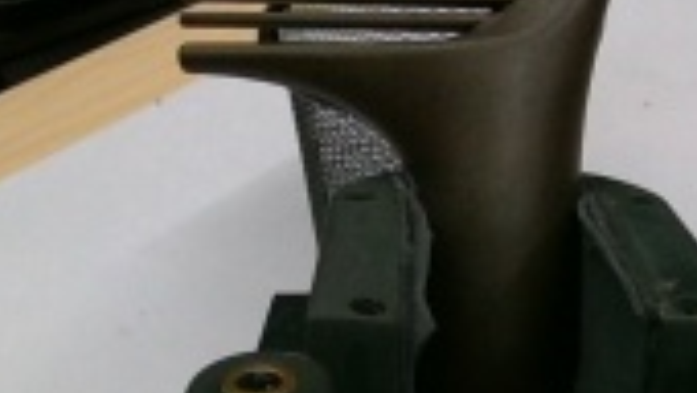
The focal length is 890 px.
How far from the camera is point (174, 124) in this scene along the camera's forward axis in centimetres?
38.4

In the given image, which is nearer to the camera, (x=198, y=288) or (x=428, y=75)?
(x=428, y=75)

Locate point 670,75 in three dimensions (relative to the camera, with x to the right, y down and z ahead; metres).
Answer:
(0.138, -0.052, 0.373)

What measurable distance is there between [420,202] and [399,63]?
0.01m

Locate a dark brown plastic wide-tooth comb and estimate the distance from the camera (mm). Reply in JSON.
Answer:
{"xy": [494, 67], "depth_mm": 86}

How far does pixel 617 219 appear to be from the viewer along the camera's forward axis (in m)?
0.09

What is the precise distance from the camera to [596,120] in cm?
35.4

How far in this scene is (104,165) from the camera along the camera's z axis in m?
0.37

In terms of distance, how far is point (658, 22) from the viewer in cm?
40.7

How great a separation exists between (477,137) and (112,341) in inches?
9.05

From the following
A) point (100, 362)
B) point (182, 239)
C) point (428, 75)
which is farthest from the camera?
point (182, 239)

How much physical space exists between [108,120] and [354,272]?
1.201 feet

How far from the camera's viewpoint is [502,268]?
0.09 metres

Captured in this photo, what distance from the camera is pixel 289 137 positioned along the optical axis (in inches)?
14.49

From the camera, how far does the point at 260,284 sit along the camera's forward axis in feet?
1.00

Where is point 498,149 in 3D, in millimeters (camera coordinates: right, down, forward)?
(15, -5, 87)

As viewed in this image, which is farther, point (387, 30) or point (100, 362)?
point (100, 362)

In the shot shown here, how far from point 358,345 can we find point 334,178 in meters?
0.17
